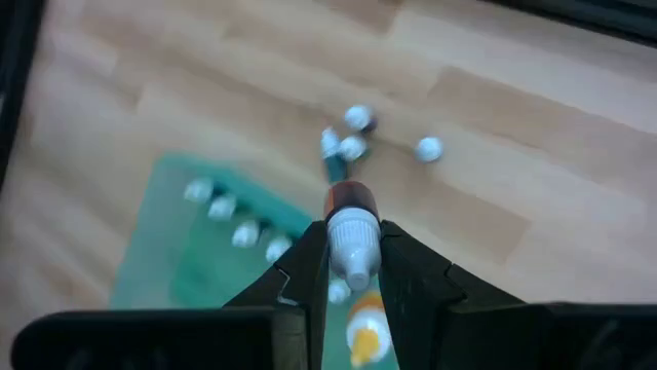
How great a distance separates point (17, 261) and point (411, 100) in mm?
586

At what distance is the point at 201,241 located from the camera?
0.362 metres

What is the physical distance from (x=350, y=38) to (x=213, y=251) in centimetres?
25.5

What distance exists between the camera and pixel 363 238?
0.096m

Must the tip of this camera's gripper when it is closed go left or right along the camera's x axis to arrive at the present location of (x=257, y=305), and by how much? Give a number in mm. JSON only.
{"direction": "left", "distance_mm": 23}

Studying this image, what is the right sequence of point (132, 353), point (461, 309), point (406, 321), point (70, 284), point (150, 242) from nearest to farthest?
point (132, 353) → point (461, 309) → point (406, 321) → point (150, 242) → point (70, 284)

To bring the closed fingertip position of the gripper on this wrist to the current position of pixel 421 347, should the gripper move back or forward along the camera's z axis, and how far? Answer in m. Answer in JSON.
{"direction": "back", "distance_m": 0.038}

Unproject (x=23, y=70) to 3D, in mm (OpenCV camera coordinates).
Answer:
(-415, -153, 451)

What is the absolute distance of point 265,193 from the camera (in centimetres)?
33.2

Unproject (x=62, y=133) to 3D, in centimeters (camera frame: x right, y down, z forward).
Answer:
(-35.0, -6.6, 43.7)

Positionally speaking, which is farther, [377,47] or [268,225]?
[268,225]

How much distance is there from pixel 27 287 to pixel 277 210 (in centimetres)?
42.7

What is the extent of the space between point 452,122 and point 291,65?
158 mm

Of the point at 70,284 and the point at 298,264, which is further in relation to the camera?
the point at 70,284

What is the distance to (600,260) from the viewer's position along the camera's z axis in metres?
0.238

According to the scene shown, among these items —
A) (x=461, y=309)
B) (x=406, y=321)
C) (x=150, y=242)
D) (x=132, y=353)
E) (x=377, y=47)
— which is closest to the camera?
(x=132, y=353)

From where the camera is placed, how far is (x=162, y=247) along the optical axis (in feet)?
1.253

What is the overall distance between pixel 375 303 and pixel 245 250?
6.71 inches

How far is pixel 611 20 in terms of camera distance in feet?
0.733

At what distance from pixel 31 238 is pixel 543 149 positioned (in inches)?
24.81

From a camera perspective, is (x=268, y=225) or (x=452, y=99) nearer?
(x=452, y=99)

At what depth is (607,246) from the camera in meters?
0.236

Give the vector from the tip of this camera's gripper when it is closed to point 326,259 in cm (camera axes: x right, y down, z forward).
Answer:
(-1.0, 0.1, -2.3)

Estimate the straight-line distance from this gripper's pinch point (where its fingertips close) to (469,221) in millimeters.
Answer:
191

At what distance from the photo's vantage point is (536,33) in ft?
0.810

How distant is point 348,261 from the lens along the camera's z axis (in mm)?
92

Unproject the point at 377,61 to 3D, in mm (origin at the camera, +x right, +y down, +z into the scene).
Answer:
(44, -106, 290)
